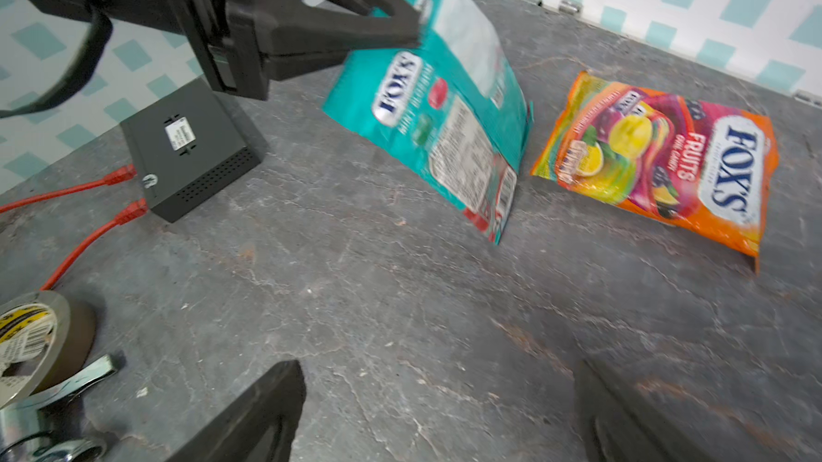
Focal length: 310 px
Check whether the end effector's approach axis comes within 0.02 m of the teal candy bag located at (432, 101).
No

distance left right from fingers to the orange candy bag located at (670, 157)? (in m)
0.190 m right

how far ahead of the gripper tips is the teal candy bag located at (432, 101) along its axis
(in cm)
12.6 cm

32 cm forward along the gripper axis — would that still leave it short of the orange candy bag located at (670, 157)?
No

